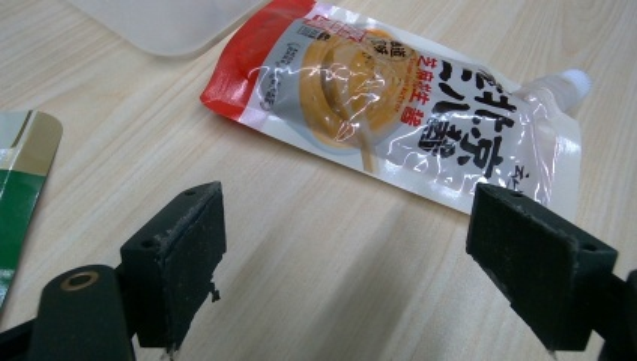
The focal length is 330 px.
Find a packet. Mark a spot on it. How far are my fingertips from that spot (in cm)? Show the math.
Where the fingertips would meet: at (346, 202), depth ≈ 11.4 cm
Packet: at (359, 92), depth ≈ 13.8 cm
Forward = object depth − fingertip depth = 13.8 − 11.4 = 2.4 cm
Right of the fingertips ≈ 0.8 cm
Down from the fingertips ≈ -4.5 cm
Straight-line distance = √(forward² + right² + down²) = √(2.4² + 0.8² + (-4.5)²) = 5.2 cm
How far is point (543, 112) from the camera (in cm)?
14.5
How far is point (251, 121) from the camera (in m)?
0.140
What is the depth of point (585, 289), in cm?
6.3
